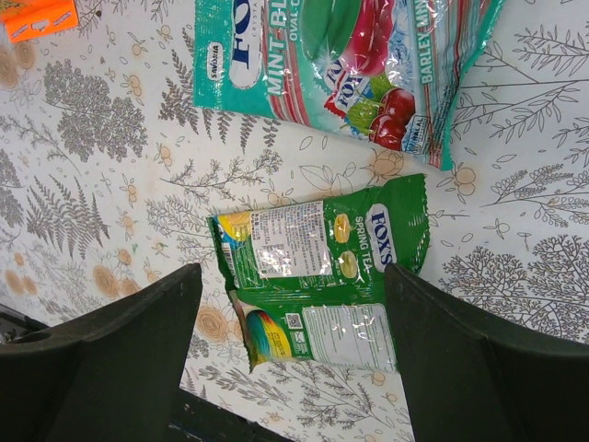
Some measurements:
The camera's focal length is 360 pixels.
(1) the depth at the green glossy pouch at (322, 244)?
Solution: 23.6 centimetres
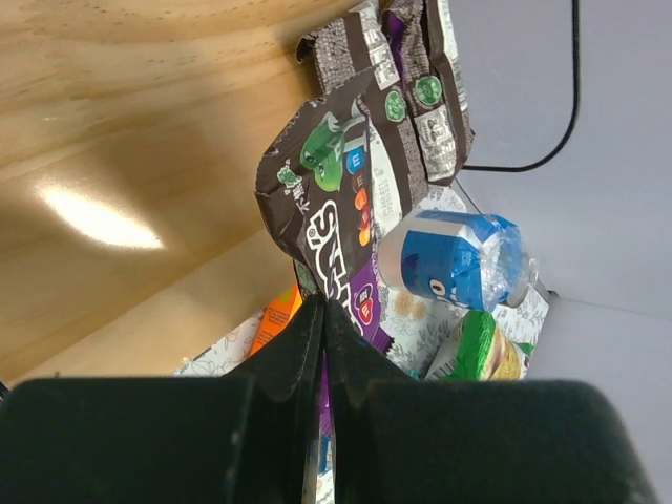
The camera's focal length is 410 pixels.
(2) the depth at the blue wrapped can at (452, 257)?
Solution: 43.1 centimetres
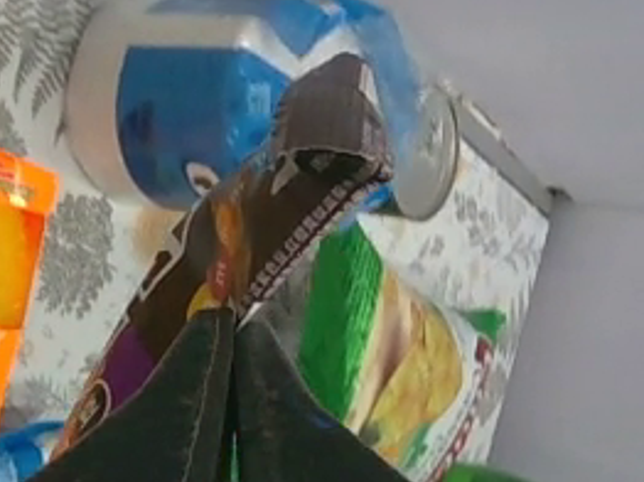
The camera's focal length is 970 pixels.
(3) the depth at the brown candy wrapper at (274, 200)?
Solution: 14.3 centimetres
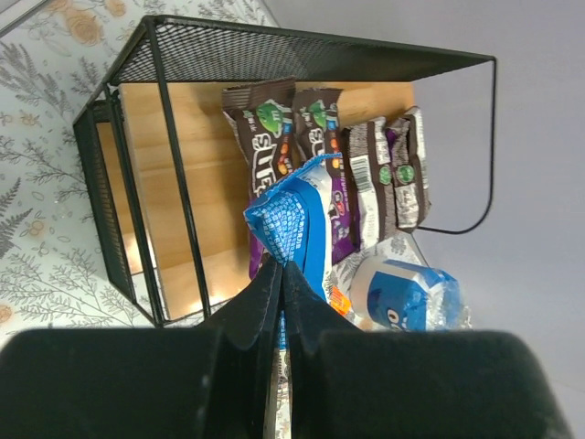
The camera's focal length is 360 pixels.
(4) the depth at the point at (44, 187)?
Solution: 32.4 centimetres
